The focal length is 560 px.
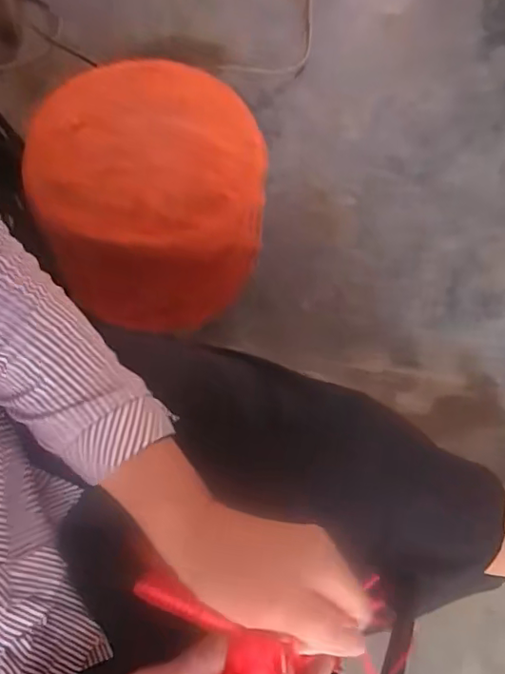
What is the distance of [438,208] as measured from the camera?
103.2cm

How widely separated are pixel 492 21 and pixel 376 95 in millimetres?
279

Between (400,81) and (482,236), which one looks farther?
(400,81)

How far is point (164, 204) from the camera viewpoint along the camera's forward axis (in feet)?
2.286

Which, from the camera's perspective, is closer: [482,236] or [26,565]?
[26,565]

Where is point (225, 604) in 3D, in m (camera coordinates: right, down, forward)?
(-0.015, 0.148, 0.283)

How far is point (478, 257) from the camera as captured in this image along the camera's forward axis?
1.012 m

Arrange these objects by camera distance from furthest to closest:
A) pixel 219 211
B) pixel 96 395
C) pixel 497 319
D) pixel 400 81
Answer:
pixel 400 81
pixel 497 319
pixel 219 211
pixel 96 395

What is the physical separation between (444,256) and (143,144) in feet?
1.697

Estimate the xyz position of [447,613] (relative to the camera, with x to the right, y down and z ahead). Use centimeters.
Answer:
(25.5, 37.0, 69.9)

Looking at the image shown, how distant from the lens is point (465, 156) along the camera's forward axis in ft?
3.432

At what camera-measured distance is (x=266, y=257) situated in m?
0.983

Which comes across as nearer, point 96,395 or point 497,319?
point 96,395

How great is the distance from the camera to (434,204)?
1.035 m

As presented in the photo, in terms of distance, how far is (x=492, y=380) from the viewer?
2.953ft

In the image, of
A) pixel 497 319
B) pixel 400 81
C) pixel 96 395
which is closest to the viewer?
pixel 96 395

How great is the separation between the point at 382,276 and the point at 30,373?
73.3cm

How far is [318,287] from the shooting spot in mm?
971

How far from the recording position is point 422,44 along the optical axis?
45.94 inches

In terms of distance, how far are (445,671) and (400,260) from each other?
63.4cm

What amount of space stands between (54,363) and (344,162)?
2.789 feet

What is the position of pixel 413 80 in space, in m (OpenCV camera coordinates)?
(0.275, -0.424, 1.143)

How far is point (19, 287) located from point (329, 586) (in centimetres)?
25.2
